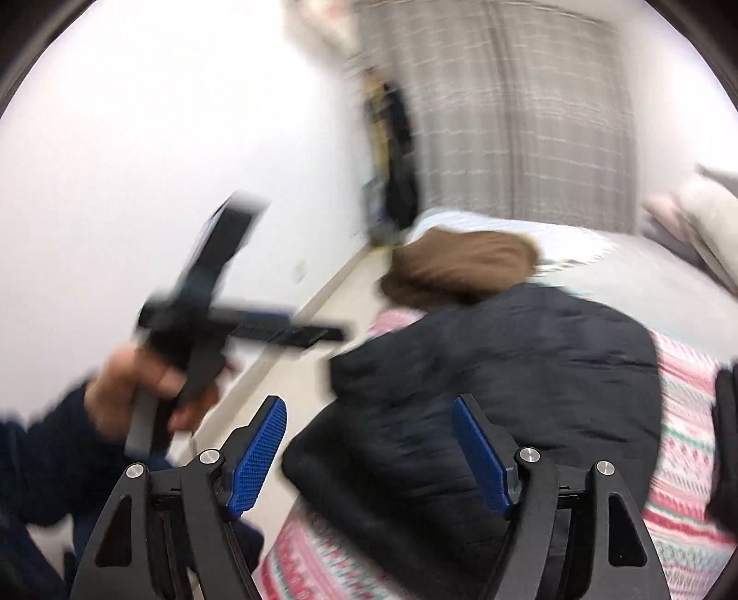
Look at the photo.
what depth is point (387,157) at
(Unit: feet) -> about 7.6 ft
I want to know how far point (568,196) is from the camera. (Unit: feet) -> about 7.0 ft
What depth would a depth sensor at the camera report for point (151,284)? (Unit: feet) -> about 2.4 ft
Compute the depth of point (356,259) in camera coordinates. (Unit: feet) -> about 8.3 ft
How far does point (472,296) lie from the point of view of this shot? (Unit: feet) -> about 1.8 ft
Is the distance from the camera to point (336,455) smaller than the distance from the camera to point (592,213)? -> yep
